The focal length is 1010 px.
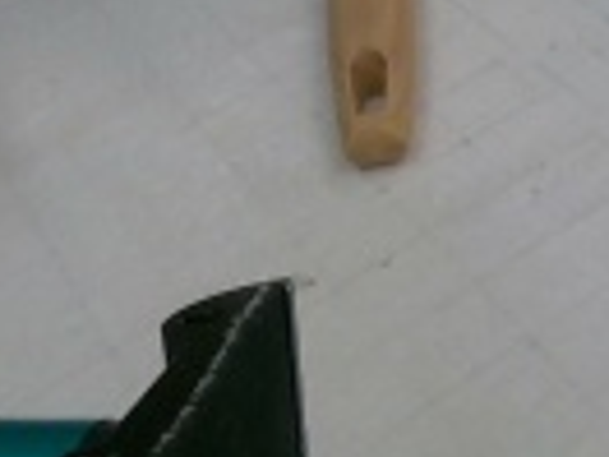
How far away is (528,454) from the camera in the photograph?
181 mm

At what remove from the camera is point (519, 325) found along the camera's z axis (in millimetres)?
202

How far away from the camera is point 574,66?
0.254m

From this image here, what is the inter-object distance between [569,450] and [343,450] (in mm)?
44

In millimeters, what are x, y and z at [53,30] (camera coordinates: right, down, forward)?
(-73, -59, 333)

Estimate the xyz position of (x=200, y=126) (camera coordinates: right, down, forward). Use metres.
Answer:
(-0.026, -0.026, 0.279)

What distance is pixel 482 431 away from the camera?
0.615ft

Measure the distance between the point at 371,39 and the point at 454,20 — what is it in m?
0.035

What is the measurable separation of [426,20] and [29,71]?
118mm

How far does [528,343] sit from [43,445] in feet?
0.437

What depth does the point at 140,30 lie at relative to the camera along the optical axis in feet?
1.052

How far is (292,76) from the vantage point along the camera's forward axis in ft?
0.930

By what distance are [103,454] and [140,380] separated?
150 millimetres

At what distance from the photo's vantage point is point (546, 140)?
0.238 meters

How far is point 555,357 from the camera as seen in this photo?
19.4cm

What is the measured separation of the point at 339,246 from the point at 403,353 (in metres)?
0.036

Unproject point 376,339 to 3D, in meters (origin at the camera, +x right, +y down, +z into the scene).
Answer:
(0.015, 0.023, 0.212)

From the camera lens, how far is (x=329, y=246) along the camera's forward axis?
0.234m
